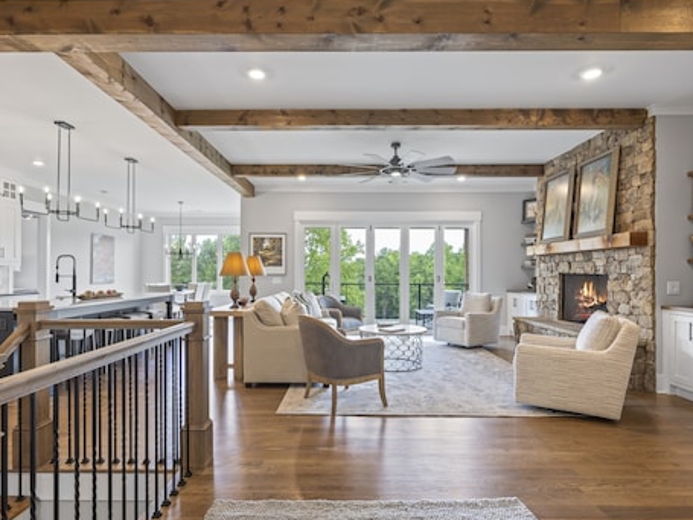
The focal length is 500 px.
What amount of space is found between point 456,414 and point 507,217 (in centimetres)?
568

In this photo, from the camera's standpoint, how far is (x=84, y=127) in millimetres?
5223

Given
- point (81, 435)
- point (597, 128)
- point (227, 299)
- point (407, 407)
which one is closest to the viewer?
point (81, 435)

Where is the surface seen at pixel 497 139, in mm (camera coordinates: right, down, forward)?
(1748, -1395, 5899)

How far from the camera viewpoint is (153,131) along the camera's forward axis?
5.41 metres

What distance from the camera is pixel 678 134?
4.78 metres

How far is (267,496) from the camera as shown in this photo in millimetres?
2598

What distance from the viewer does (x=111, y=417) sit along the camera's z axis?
2.27 metres

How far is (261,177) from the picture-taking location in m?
7.44

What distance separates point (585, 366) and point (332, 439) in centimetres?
204

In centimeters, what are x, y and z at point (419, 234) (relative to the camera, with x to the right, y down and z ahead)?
(130, -46, 900)

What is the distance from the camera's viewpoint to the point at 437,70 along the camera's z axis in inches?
153

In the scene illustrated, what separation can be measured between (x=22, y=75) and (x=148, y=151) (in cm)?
245

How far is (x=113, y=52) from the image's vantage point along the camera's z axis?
3.20m

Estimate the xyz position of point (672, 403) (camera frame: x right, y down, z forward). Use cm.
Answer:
(284, 125, 441)

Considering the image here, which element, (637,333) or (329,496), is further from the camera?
(637,333)

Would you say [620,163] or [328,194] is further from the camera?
[328,194]

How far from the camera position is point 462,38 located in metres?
2.91

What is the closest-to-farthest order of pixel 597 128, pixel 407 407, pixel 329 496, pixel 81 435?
pixel 329 496 → pixel 81 435 → pixel 407 407 → pixel 597 128

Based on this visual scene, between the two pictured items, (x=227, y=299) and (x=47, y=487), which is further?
(x=227, y=299)

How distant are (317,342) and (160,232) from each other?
30.6ft

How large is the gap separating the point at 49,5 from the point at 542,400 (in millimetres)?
4297

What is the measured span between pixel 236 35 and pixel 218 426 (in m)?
2.69
